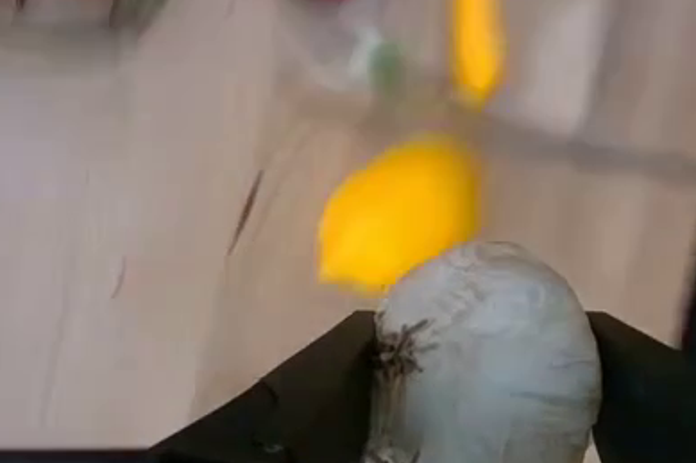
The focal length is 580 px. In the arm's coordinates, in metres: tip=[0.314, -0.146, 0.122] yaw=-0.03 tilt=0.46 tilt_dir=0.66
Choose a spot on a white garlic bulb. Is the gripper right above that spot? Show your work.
White garlic bulb: pixel (487, 378)
Spot straight below the gripper: (482, 341)
Offset right in the image ≈ -0.011 m
Offset up in the image ≈ 0.002 m
Image right, in the arm's axes = (cos(yaw), sin(yaw)) = (cos(-0.03), sin(-0.03)) = (1.000, -0.030)
Image up, in the arm's axes = (-sin(yaw), cos(yaw)) = (0.030, 1.000)
Move = offset right · image right + offset up · image up = -0.011 · (1.000, -0.030) + 0.002 · (0.030, 1.000) = (-0.011, 0.002) m
New position = tip + move = (0.314, -0.146) + (-0.011, 0.002) = (0.303, -0.144) m
Length of the move = √((-0.011)² + 0.002²) = 0.011 m
Lined up (within 0.02 m)? 0.011 < 0.02, so yes
